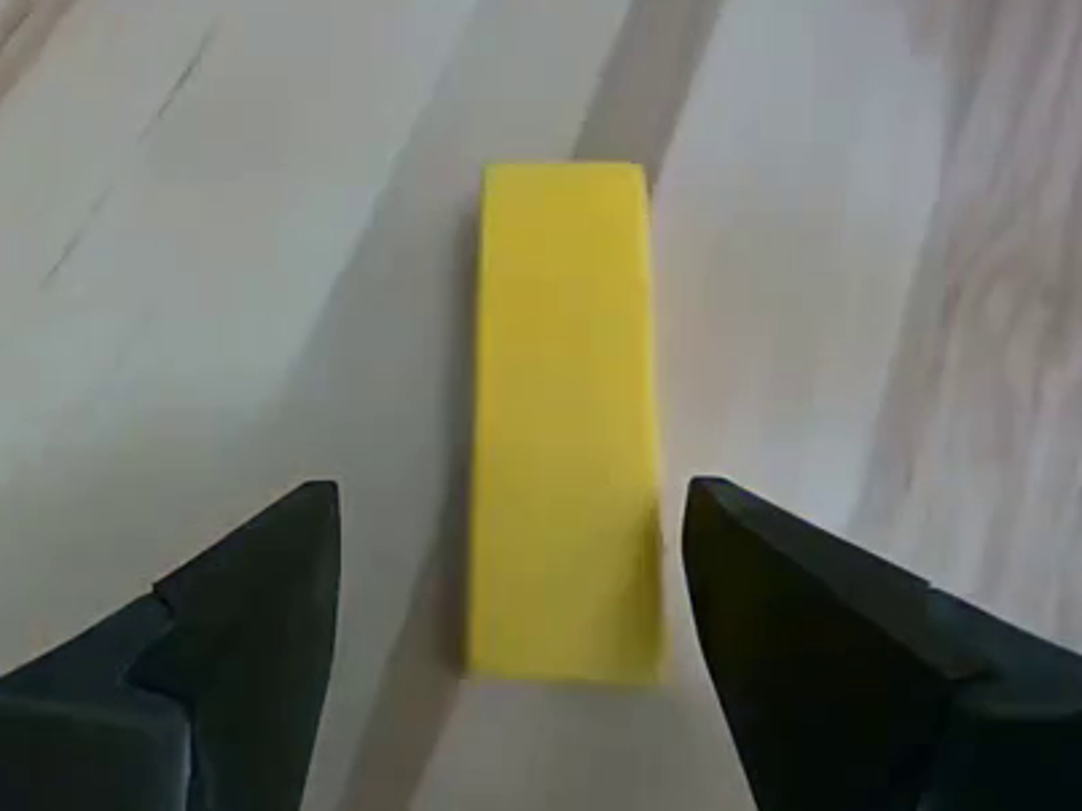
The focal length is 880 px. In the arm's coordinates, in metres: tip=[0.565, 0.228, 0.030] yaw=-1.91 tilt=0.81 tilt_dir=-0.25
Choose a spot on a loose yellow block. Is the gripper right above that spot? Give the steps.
Loose yellow block: pixel (565, 417)
Spot straight below the gripper: (511, 527)
Error right in the picture ~ 0.007 m
Error up in the picture ~ 0.015 m
Picture right, in the arm's axes = (cos(yaw), sin(yaw)) = (cos(-1.91), sin(-1.91)) = (-0.333, -0.943)
Picture up, in the arm's axes = (-sin(yaw), cos(yaw)) = (0.943, -0.333)
Move = error right * picture right + error up * picture up = 0.007 * (-0.333, -0.943) + 0.015 * (0.943, -0.333) = (0.012, -0.012) m
Target = tip + move = (0.565, 0.228) + (0.012, -0.012) = (0.577, 0.216) m
Length of the move = sqrt(0.012**2 + (-0.012)**2) = 0.017 m
Lined up (within 0.02 m)? 0.017 < 0.02, so yes
